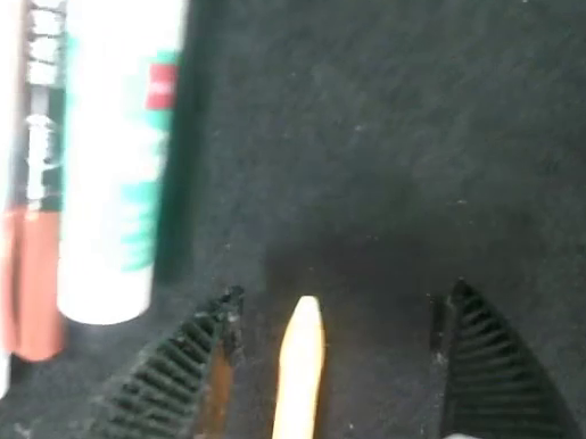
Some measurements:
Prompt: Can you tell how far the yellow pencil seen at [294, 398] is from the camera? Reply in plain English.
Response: 13.7cm.

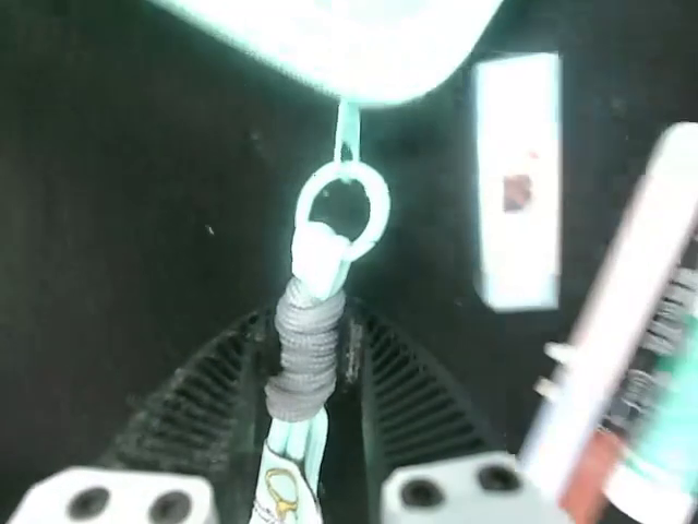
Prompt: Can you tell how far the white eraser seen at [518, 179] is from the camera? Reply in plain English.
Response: 11.9cm.

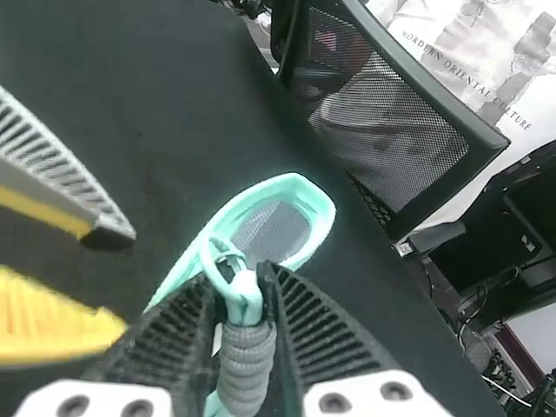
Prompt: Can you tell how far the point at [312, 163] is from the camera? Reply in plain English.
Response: 55.8cm.

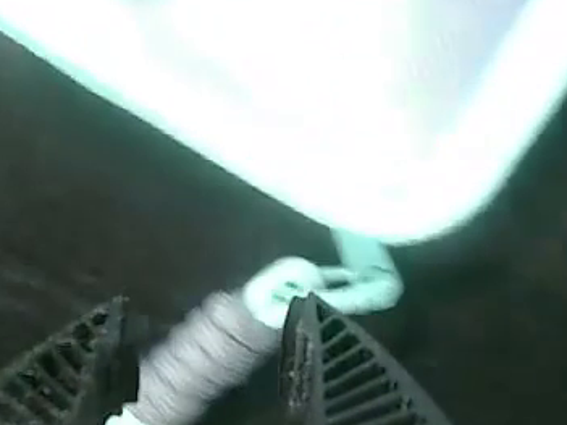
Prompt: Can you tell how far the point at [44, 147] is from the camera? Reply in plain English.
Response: 18.1cm.

